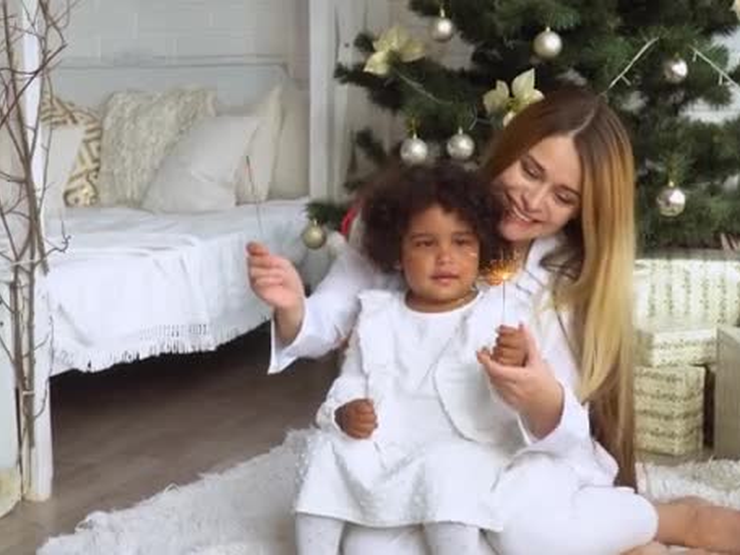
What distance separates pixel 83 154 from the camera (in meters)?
3.02

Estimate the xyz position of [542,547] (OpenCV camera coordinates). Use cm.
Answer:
(20, 31, 131)

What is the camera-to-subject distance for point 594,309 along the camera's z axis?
4.61 ft

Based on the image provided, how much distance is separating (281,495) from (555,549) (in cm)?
60

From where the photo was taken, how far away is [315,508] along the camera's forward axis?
1322 millimetres

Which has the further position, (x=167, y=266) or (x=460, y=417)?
(x=167, y=266)

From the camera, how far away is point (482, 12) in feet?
7.21

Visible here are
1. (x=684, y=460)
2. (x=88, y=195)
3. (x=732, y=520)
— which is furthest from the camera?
(x=88, y=195)

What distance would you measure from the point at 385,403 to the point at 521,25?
3.32ft

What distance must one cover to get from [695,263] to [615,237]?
0.87 metres

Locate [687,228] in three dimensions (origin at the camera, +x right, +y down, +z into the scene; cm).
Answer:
(59, -9, 214)

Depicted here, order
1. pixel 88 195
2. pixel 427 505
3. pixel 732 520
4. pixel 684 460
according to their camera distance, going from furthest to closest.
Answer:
pixel 88 195
pixel 684 460
pixel 732 520
pixel 427 505

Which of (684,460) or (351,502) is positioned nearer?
(351,502)

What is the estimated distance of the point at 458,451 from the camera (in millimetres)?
1306

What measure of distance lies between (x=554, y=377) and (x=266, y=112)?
173 centimetres

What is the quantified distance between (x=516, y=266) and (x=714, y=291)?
3.00 ft

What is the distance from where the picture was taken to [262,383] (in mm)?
2644

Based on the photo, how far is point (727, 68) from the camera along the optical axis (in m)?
2.18

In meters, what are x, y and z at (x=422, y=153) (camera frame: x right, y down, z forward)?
(0.10, -0.24, 2.17)

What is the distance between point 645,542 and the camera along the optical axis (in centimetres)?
143

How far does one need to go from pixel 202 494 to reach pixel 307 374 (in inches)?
36.4

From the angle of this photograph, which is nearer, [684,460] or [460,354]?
[460,354]

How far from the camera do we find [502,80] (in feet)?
7.68
